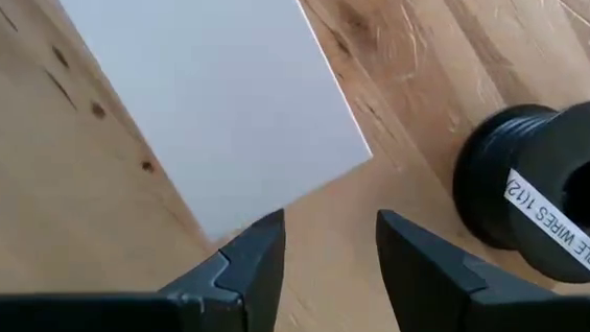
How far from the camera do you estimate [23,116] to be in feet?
0.403

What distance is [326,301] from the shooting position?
0.488ft

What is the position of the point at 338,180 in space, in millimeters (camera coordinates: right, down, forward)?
(18, 6, 141)

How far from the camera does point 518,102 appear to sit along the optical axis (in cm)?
14.6

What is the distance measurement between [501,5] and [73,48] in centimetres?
16.8

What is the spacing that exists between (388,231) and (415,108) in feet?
0.226

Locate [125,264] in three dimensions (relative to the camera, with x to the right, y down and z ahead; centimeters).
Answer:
(-6.8, 3.9, 13.5)

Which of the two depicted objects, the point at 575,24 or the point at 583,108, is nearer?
the point at 583,108

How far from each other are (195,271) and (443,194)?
11.9 cm

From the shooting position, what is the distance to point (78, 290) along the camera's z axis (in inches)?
5.30

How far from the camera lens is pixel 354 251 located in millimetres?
147

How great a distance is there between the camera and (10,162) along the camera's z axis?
0.409ft

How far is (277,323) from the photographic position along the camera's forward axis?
14.7 cm

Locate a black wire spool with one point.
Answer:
[552, 187]

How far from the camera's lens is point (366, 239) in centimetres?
14.7

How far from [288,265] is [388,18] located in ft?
0.360

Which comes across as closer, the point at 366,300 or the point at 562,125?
the point at 562,125
